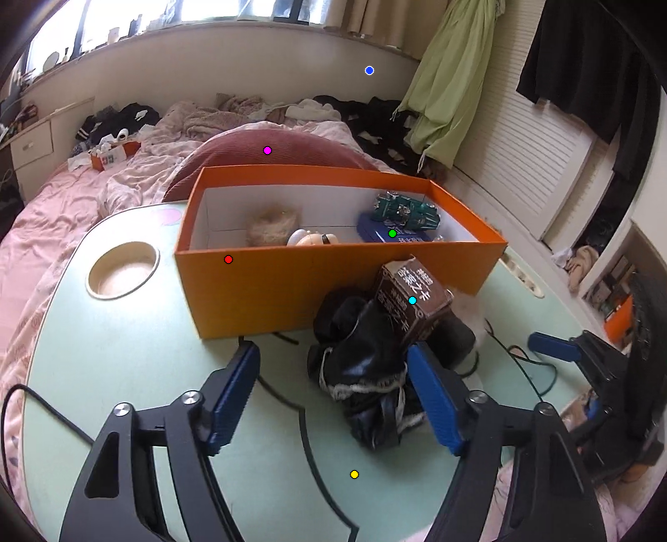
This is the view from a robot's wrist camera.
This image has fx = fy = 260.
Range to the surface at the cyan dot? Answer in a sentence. By my estimate, the surface at the cyan dot is 0.119 metres from the camera.
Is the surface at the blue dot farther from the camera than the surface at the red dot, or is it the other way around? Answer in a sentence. Of the surface at the blue dot and the surface at the red dot, the one sitting further away is the surface at the blue dot.
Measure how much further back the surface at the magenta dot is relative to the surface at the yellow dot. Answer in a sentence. The difference in camera distance, the surface at the magenta dot minus the surface at the yellow dot, is 0.194 metres.
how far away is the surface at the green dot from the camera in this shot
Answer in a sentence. Relative to the camera, the surface at the green dot sits at a depth of 0.240 metres.
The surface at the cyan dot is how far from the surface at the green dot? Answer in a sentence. Taking depth into account, the surface at the green dot and the surface at the cyan dot are 0.134 metres apart.
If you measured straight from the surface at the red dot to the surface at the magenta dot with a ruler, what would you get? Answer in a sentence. The actual distance between the surface at the red dot and the surface at the magenta dot is close to 0.248 metres.
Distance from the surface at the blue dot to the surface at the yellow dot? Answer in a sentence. The estimated distance from the surface at the blue dot to the surface at the yellow dot is 1.534 metres.
